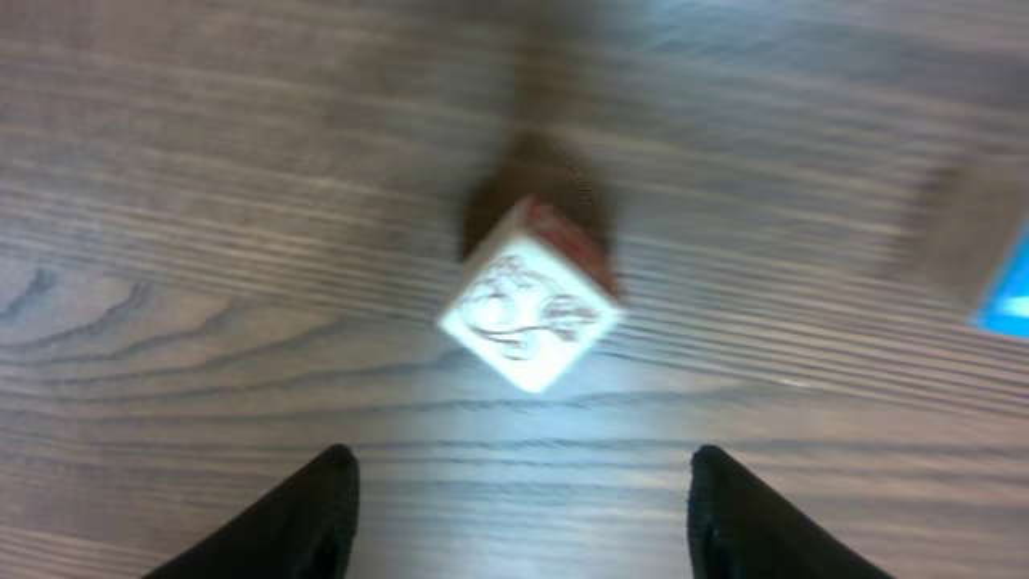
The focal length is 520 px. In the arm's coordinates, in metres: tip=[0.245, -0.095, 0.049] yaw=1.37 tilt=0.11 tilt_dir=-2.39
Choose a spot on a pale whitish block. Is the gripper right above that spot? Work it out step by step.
Pale whitish block: at (534, 307)
Where the gripper would land: (524, 387)
Offset right in the picture ≈ 0.002 m
Offset up in the picture ≈ 0.021 m
Picture right, in the arm's axes = (cos(yaw), sin(yaw)) = (cos(1.37), sin(1.37)) = (0.199, 0.980)
Picture up, in the arm's axes = (-sin(yaw), cos(yaw)) = (-0.980, 0.199)
Move = offset right × picture right + offset up × picture up = 0.002 × (0.199, 0.980) + 0.021 × (-0.980, 0.199) = (-0.020, 0.006) m
Target = tip + move = (0.245, -0.095) + (-0.020, 0.006) = (0.225, -0.089) m
Length of the move = √((-0.020)² + 0.006²) = 0.021 m
Lined up (within 0.02 m)? 0.021 ≥ 0.02, so no
